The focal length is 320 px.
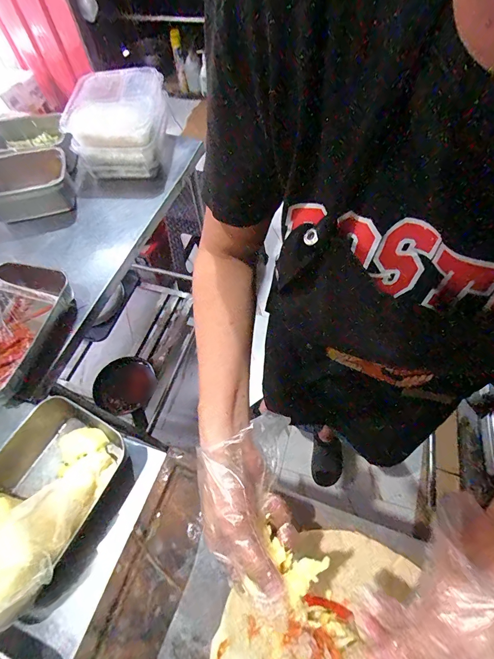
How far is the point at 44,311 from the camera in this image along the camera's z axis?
576mm

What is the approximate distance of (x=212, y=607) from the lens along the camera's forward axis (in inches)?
13.13

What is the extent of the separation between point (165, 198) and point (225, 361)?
539 mm

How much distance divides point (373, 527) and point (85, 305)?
1.820 feet

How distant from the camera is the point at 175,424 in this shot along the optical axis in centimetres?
124.1

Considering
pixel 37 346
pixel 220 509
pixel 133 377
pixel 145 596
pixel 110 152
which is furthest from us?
pixel 133 377

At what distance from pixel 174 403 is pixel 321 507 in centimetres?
99.5

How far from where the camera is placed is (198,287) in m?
0.35

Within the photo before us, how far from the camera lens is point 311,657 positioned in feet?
0.93

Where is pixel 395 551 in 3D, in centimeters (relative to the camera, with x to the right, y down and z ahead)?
(15.8, 23.7, 34.2)

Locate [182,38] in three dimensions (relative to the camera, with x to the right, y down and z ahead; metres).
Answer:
(-0.425, -1.918, 2.121)

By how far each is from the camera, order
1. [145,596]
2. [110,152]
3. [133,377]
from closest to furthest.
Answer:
[145,596], [110,152], [133,377]

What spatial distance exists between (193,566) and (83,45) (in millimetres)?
2123

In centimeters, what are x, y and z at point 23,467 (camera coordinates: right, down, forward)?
(-30.9, 19.0, 44.3)

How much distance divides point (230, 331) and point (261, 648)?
311 mm

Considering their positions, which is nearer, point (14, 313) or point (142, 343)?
point (14, 313)

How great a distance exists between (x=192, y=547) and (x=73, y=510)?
0.488ft

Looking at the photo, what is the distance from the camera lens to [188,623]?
0.33 meters

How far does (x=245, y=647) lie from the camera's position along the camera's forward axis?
31.8 cm

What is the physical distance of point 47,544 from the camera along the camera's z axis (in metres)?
0.35

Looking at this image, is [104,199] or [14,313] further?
[104,199]

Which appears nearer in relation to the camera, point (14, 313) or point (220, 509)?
point (220, 509)

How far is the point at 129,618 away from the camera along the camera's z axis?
1.104 ft
